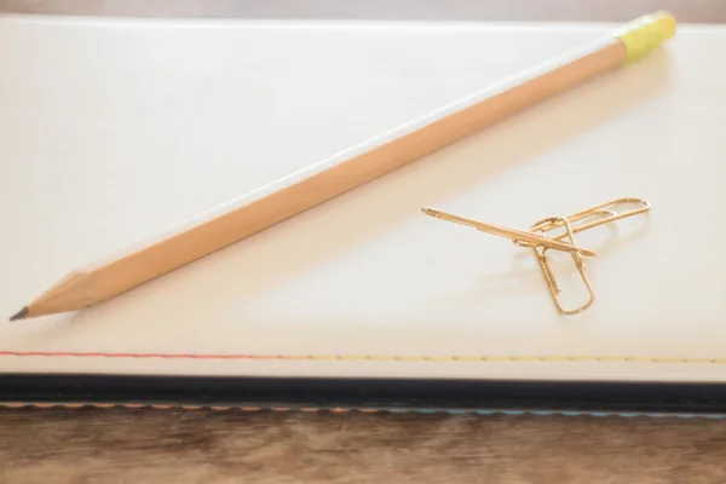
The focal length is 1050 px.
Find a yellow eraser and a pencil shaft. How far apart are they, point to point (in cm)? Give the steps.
Yellow eraser: pixel (645, 33), depth ≈ 23.2 cm
Pencil shaft: pixel (330, 180), depth ≈ 20.5 cm
Difference across the image ≈ 7.7 cm
Depth difference = 23.2 − 20.5 = 2.7 cm
Straight-line distance = √(difference across the image² + depth difference²) = √(7.7² + 2.7²) = 8.2 cm
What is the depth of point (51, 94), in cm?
22.2
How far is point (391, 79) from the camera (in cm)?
22.9
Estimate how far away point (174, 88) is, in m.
0.224
